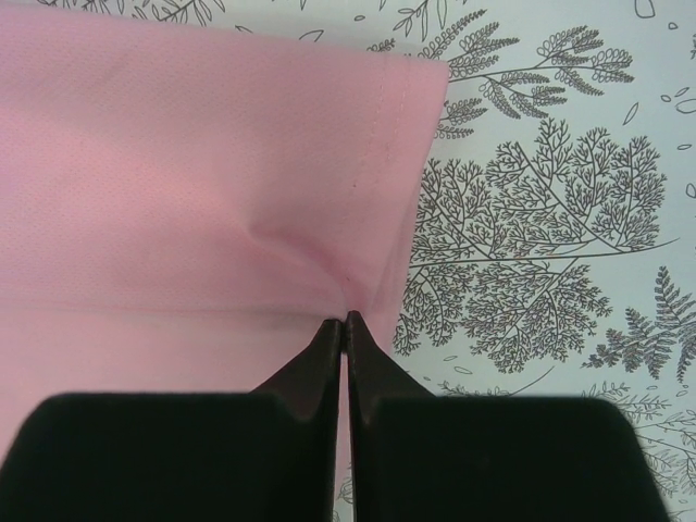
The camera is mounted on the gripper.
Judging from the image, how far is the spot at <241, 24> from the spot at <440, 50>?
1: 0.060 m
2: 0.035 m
1
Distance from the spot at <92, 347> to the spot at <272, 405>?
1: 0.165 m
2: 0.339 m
1
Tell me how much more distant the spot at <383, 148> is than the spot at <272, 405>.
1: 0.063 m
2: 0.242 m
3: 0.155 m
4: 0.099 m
4
